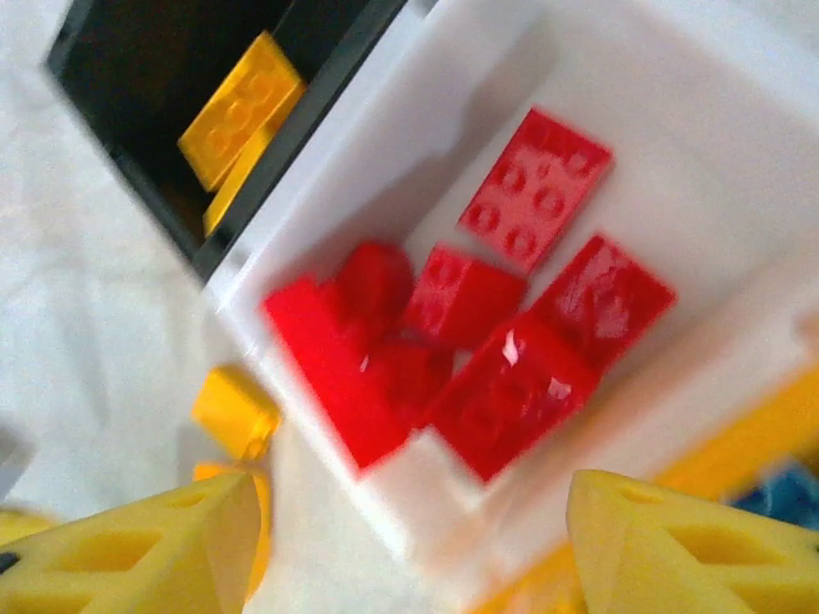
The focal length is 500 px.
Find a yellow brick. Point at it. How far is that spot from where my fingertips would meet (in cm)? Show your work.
Where the fingertips would meet: pixel (411, 498), depth: about 9.3 cm
Yellow brick: pixel (262, 88), depth: about 21.6 cm
Forward = object depth - fingertip depth = 21.6 - 9.3 = 12.3 cm
Right of the fingertips: about -6.2 cm
Down from the fingertips: about -13.0 cm
Distance = sqrt(forward^2 + right^2 + down^2) = sqrt(12.3^2 + (-6.2)^2 + (-13.0)^2) = 18.9 cm
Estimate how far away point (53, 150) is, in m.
0.322
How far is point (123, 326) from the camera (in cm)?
30.0
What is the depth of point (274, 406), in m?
0.247
